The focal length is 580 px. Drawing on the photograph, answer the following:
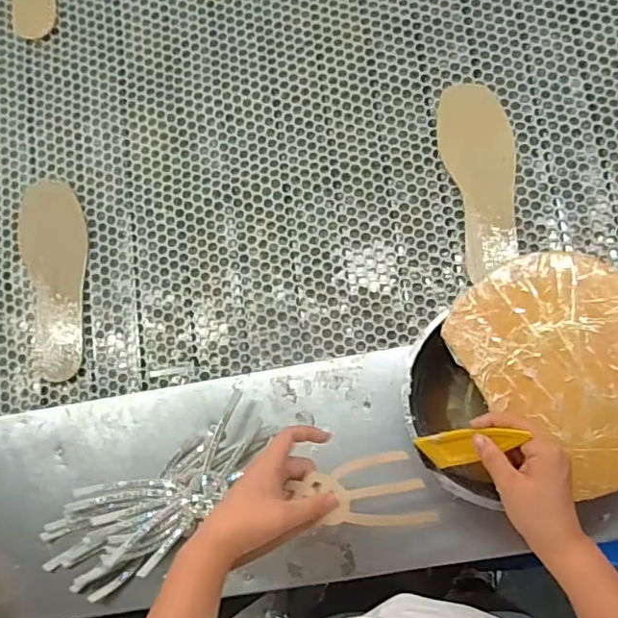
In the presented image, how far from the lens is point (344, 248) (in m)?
0.731

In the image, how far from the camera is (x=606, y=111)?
27.36 inches

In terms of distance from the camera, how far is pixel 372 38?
0.798 meters

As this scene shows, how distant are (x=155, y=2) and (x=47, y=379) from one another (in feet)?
1.733

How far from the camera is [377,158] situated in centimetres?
75.0

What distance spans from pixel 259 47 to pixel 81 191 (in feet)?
0.979

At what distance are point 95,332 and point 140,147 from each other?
9.87 inches

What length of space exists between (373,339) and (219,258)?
22.2 cm

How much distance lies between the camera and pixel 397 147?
0.750 m

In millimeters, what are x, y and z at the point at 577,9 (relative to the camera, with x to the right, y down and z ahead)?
(339, -368, 740)

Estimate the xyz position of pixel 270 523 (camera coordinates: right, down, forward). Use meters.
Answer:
(-0.031, 0.182, 0.473)

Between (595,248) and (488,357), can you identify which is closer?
(488,357)

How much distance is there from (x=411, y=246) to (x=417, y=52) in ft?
0.839

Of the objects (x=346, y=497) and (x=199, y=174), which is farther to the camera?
(x=199, y=174)

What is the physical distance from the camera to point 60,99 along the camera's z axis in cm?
89.2

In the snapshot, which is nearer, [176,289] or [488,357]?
[488,357]

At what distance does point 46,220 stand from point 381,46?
1.593 feet

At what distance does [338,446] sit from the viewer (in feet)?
2.060

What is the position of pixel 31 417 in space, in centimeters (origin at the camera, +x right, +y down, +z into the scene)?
(-32.4, 13.6, 73.2)

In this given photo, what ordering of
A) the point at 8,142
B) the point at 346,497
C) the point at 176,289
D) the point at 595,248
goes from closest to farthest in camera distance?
the point at 346,497, the point at 595,248, the point at 176,289, the point at 8,142

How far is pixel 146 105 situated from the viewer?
0.852 metres

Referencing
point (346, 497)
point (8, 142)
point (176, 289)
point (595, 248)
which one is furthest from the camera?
point (8, 142)

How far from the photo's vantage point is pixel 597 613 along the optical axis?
377 millimetres
